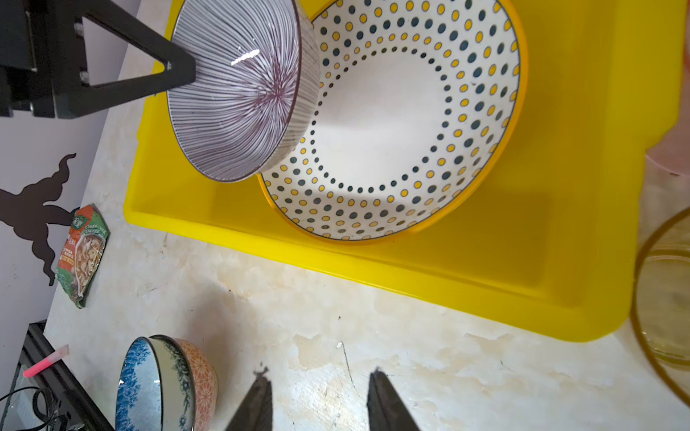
Query: Between the spot at pixel 648,347 and the purple-lined bowl at pixel 236,74, how far is it? Give it in millimeters.
Result: 298
Query: Tell me how far into the scene the spot at pixel 655,21 sits, measured from the camera. Give it in millimeters.
Result: 131
Query: Please determine how far apart the spot at pixel 79,139 and the spot at pixel 655,21 are. Give it in millimeters.
Result: 787
Query: What depth would a depth sensor at the camera report for the spot at pixel 455,47? Give it in millimeters.
Result: 229
Query: The purple-lined bowl at pixel 236,74 — depth? Give it in millimeters.
Result: 210
